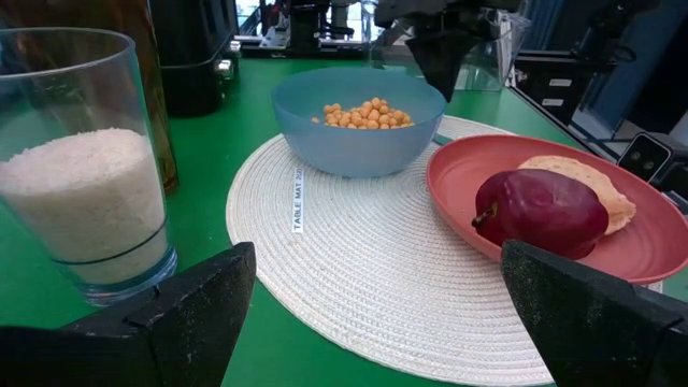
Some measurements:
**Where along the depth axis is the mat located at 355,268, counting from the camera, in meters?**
0.25

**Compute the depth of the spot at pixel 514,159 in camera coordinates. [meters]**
0.36

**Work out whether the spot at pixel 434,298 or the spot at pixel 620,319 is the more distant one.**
spot at pixel 434,298

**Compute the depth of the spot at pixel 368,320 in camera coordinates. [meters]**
0.22

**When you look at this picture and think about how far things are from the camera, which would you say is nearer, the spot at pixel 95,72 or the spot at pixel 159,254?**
spot at pixel 95,72

